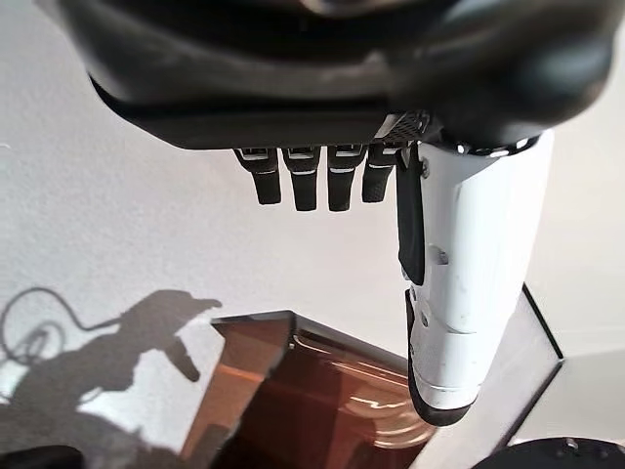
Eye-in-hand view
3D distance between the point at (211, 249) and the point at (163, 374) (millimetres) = 256
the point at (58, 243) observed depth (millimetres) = 535
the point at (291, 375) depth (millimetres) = 334
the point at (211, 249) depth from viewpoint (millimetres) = 689
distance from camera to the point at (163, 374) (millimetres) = 545
